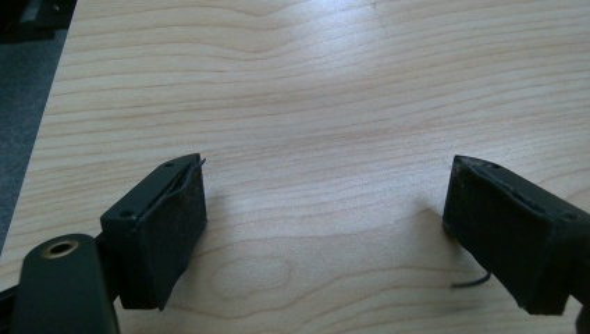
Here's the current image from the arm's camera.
Could you check which is nearer to the camera, the spot at (529, 20) or the spot at (127, 317)?
=> spot at (127, 317)
the depth at the spot at (157, 191), in cm? Just the number.
=> 7.7
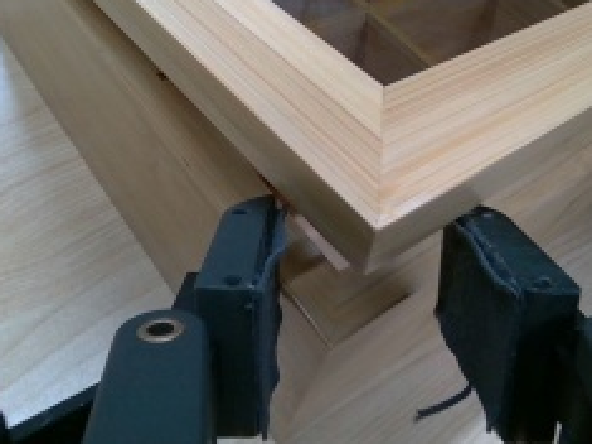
Could you check which is nearer to the camera, the spot at (386, 374) or the spot at (240, 341)?
=> spot at (240, 341)
the depth at the spot at (1, 18), in cm? Just the number.
=> 23.5
